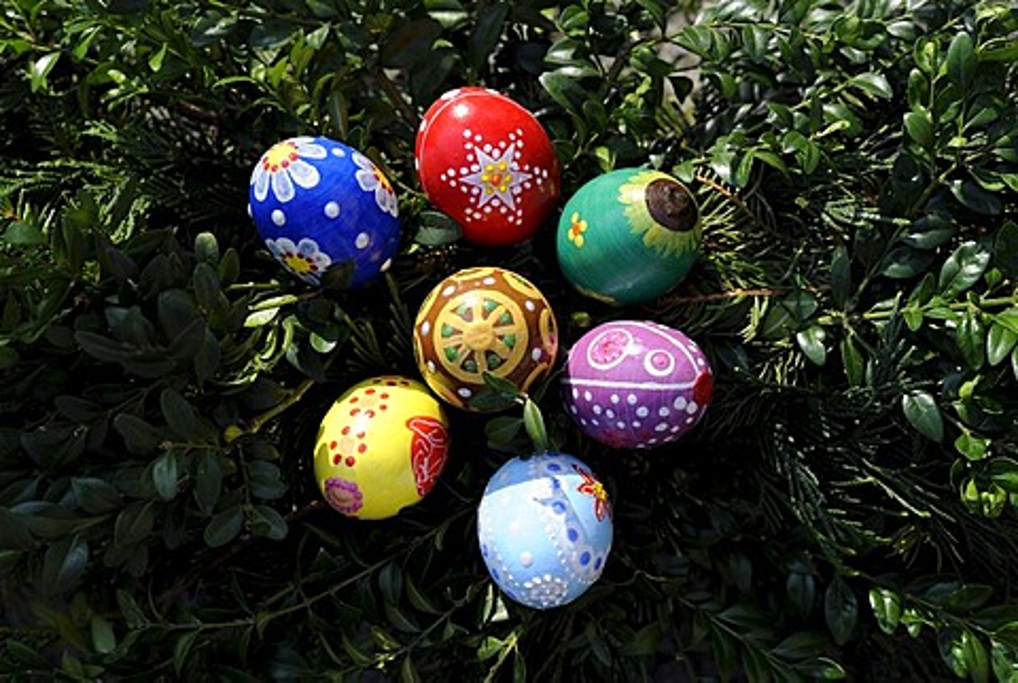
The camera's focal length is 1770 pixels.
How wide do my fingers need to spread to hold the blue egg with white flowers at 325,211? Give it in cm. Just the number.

4

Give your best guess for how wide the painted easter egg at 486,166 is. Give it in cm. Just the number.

4

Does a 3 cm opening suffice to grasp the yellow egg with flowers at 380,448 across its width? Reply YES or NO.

NO.

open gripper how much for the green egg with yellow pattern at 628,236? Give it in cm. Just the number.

4

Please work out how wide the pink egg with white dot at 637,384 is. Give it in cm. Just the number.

4

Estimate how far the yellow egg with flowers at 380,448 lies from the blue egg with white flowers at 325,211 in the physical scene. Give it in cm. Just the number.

8

